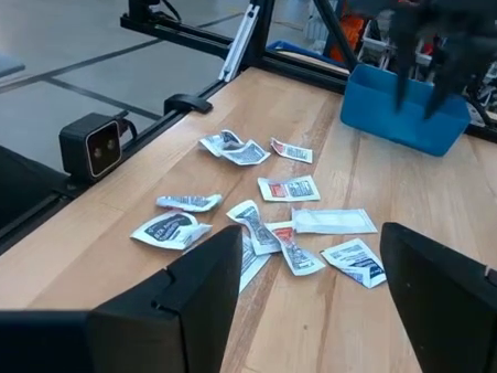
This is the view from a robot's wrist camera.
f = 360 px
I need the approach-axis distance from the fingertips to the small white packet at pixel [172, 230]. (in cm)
Roughly 16.2 cm.

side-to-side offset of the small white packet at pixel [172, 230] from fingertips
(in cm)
Left by 9.7 cm.

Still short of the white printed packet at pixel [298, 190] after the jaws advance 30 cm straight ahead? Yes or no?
No.

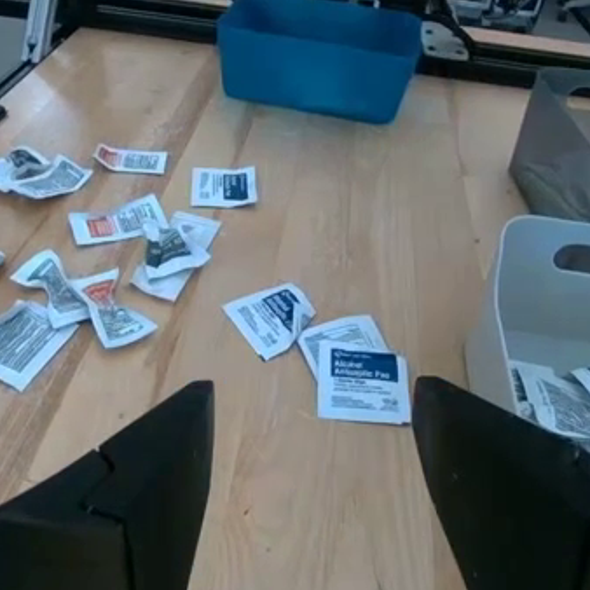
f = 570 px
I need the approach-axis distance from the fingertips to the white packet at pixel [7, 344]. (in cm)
Roughly 18.2 cm.

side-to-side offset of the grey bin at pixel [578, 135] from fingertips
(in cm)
Right by 19.8 cm.

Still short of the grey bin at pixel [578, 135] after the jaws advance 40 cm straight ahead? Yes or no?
No.

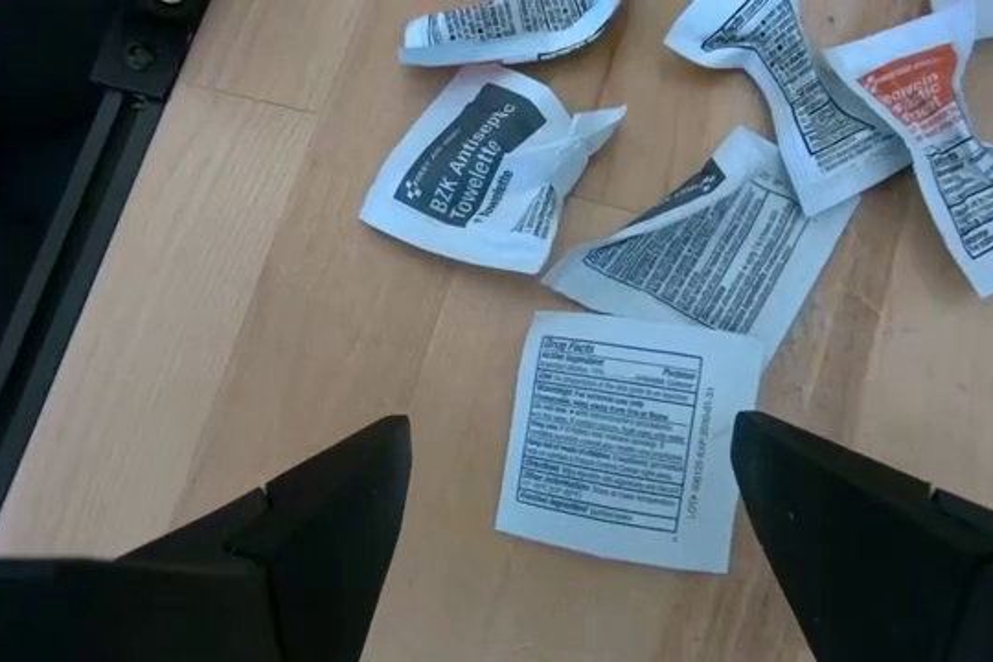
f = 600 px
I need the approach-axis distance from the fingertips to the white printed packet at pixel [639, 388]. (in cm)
Roughly 1.8 cm.

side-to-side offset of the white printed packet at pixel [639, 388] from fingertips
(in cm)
Right by 1.5 cm.

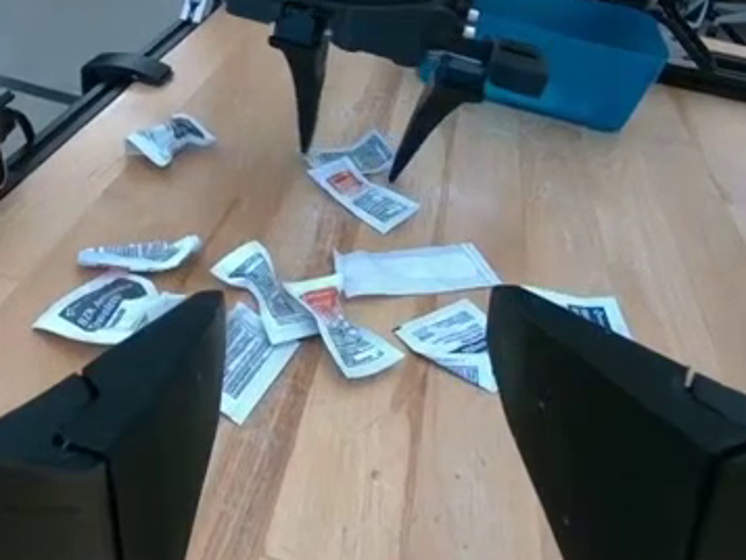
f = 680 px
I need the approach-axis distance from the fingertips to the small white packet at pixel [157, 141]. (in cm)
Roughly 29.6 cm.

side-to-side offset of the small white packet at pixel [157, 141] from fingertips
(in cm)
Left by 9.2 cm.

